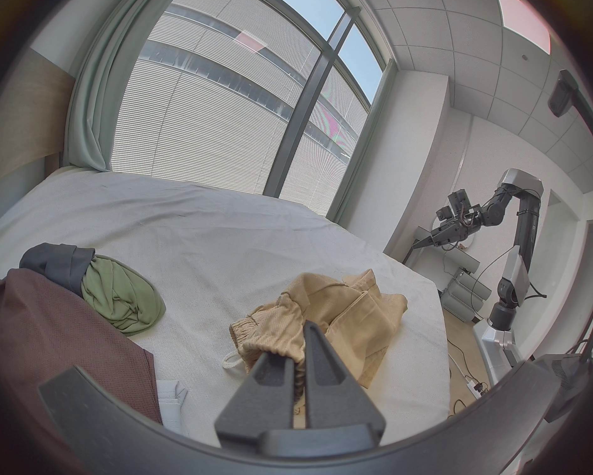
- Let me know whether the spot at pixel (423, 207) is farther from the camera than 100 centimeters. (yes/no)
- yes
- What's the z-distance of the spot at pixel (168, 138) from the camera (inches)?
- 29.9 inches
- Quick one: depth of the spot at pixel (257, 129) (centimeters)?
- 117.6 centimeters
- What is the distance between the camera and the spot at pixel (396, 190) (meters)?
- 1.784 meters
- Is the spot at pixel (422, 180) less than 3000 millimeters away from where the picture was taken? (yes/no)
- yes
